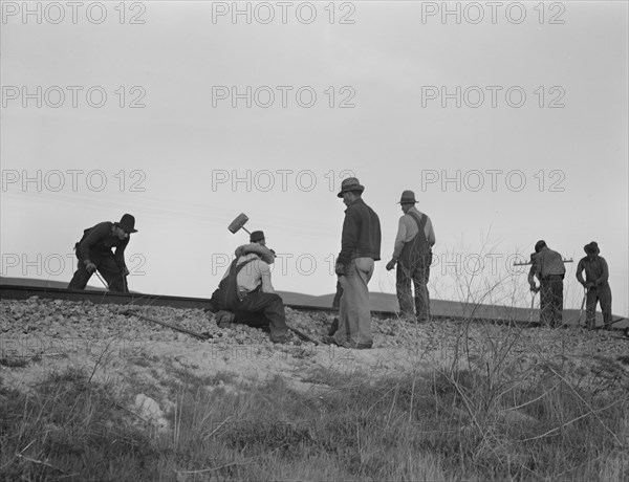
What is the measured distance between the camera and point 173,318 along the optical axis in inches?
532

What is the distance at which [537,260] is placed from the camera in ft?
61.1

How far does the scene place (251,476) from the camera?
766cm

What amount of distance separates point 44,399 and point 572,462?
4.76 metres

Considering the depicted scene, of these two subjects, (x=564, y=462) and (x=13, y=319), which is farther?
(x=13, y=319)

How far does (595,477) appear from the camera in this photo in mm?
8594

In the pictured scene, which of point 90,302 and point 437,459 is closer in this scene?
point 437,459

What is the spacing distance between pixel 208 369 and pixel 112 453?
280 cm

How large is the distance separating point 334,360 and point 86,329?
3.11 m

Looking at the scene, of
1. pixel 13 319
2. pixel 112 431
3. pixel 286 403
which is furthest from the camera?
pixel 13 319

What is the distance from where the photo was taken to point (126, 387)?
920 centimetres

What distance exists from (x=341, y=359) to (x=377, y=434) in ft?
9.38

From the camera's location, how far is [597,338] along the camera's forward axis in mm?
14750

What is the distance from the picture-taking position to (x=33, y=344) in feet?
34.4

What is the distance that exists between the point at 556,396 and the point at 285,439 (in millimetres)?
3382

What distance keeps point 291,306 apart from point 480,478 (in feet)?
25.6

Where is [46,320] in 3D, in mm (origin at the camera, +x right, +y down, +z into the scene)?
(-3403, 1006, 12492)

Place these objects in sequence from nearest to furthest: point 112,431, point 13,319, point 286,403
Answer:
point 112,431 < point 286,403 < point 13,319

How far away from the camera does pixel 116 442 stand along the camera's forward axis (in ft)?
26.1

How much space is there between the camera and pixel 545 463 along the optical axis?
8875mm

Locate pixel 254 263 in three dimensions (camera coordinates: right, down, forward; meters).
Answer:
(-0.81, 0.30, 13.16)

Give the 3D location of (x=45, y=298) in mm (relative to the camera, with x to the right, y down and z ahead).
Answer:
(-3865, 821, 14133)

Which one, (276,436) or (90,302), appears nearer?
(276,436)
